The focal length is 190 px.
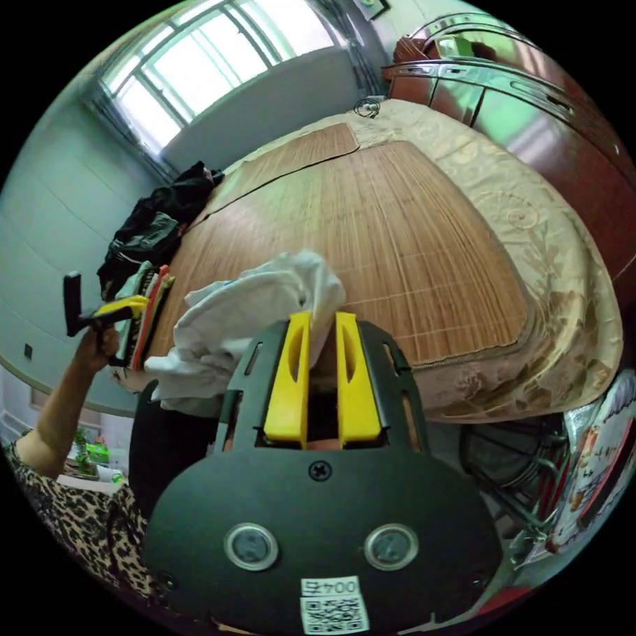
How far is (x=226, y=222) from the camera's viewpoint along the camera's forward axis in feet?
2.250

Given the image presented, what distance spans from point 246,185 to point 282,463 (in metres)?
1.081

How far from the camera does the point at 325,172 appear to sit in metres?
0.562

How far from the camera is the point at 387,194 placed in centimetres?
39.4

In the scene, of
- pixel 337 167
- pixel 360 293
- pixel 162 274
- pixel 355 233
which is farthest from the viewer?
pixel 162 274

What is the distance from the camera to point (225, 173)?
119.1 centimetres

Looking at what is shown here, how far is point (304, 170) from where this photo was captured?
0.626 metres

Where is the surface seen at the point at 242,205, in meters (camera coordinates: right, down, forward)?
(-0.317, -0.467, 0.697)

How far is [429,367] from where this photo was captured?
220 millimetres

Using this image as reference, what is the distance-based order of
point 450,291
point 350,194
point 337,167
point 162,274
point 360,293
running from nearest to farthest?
point 450,291 → point 360,293 → point 350,194 → point 337,167 → point 162,274

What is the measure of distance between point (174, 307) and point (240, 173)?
0.974m

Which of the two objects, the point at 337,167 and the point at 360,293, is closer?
the point at 360,293

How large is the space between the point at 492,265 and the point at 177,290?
91.8 cm

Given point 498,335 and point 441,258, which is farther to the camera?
point 441,258

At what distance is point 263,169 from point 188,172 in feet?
2.152

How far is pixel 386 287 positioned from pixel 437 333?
0.108 m

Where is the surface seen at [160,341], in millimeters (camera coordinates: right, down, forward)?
(-553, 77, 545)

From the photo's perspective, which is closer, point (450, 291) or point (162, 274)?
point (450, 291)

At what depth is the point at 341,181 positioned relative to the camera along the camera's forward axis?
1.626 ft

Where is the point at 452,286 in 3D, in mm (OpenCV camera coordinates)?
(199, -48, 245)

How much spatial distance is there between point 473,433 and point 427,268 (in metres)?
0.631

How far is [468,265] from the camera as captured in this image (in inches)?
9.63

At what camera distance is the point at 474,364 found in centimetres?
19.8
